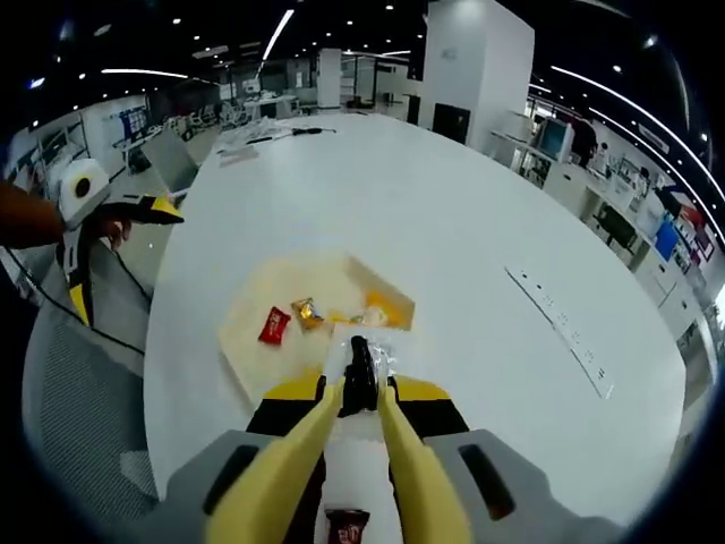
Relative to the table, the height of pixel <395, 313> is 22 mm.
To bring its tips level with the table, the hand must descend 115 mm.
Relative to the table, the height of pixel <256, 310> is 15 mm.
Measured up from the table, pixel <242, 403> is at 0 mm.
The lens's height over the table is 244 mm.
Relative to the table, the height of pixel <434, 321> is 0 mm.
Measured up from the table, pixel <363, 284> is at 16 mm.
